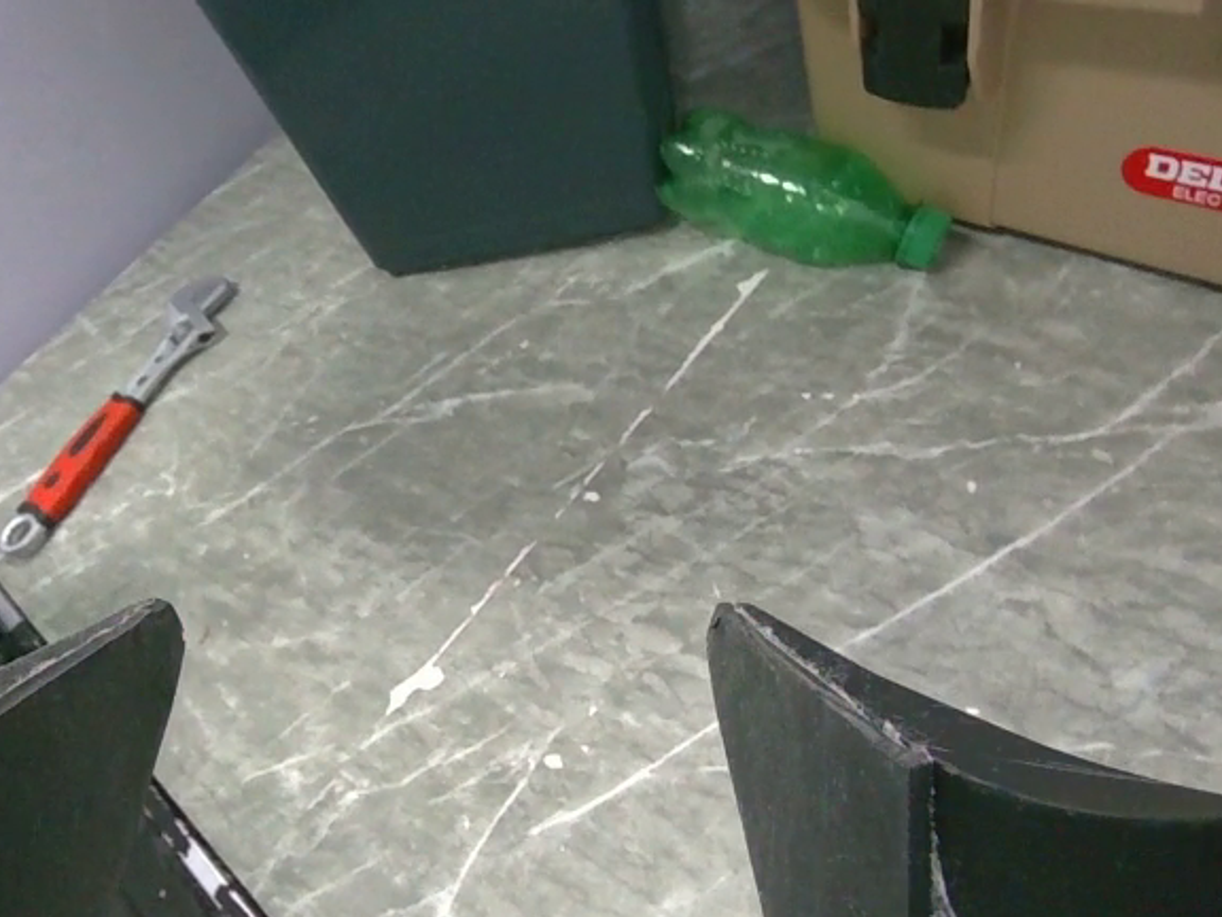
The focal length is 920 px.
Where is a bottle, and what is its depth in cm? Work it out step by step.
Pixel: (777, 189)
Endpoints: (661, 150), (941, 244)
Apparent size = √((941 − 661)² + (244 − 150)²) = 295 px
Real size ≈ 16.0 cm
Depth = focal length × real size ÷ apparent size = 920 × 16.0 ÷ 295 = 49.9 cm
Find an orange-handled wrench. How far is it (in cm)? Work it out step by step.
Pixel: (196, 302)
Endpoints: (0, 548), (228, 279)
Apparent size = √((228 − 0)² + (548 − 279)²) = 353 px
Real size ≈ 25.3 cm
Depth = focal length × real size ÷ apparent size = 920 × 25.3 ÷ 353 = 65.9 cm
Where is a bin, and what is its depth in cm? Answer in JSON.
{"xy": [472, 111], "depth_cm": 51.8}
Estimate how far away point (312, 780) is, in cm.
44.6
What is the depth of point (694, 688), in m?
0.406
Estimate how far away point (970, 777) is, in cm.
7.4
